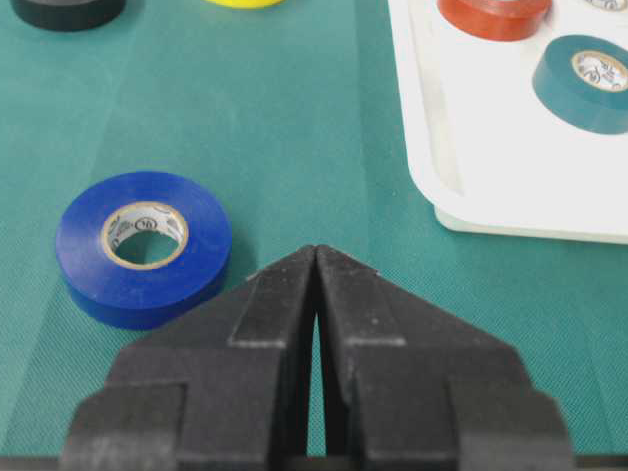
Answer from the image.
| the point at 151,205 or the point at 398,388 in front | The point at 398,388 |
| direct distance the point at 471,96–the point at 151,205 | 203 mm |
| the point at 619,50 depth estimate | 399 mm |
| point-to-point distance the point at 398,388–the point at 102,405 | 37 mm |
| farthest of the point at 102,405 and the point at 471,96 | The point at 471,96 |
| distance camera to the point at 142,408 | 78 mm |
